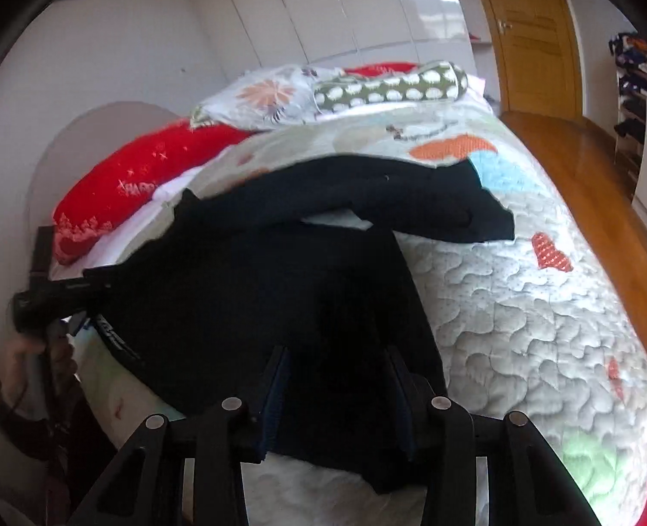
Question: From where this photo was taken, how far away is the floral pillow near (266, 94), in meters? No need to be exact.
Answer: Roughly 0.71 m

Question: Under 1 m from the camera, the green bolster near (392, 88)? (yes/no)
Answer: Yes

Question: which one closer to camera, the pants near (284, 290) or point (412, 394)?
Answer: Point (412, 394)

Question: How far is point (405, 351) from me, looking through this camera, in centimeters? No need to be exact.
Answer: Roughly 13 cm

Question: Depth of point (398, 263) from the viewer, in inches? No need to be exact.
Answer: Roughly 7 in

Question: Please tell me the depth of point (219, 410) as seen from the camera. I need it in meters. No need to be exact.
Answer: Roughly 0.07 m

